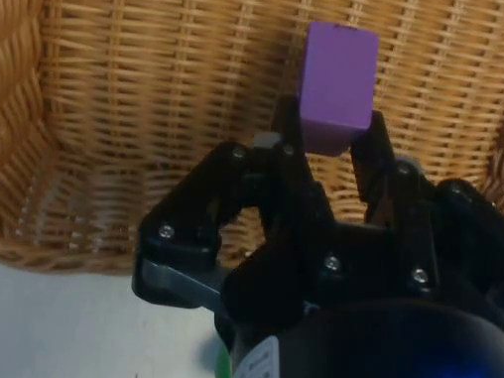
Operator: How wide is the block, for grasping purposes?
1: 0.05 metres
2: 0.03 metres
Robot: 2
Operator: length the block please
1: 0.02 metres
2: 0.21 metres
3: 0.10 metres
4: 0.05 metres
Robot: 4
